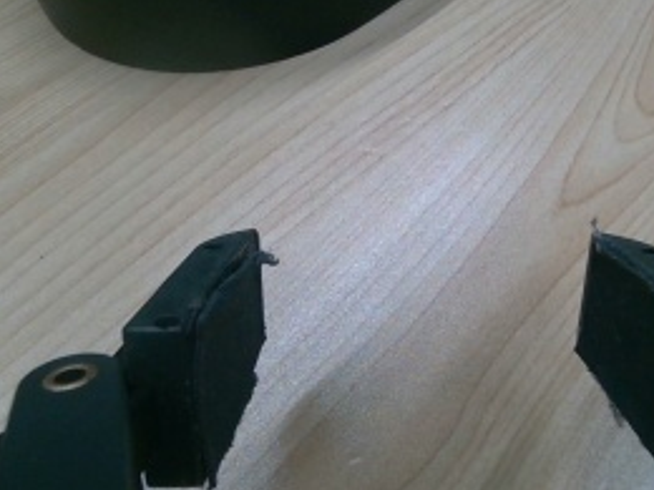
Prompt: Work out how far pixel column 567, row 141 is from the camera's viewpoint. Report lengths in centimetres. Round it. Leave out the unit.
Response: 15

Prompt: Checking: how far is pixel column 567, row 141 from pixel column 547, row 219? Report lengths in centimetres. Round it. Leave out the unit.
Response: 3

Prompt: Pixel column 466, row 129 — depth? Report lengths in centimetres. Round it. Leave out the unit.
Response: 16

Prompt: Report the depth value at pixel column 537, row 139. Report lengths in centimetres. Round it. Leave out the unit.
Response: 15

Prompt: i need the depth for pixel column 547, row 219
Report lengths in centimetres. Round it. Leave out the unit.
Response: 14

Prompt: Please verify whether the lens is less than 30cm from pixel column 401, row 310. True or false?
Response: true

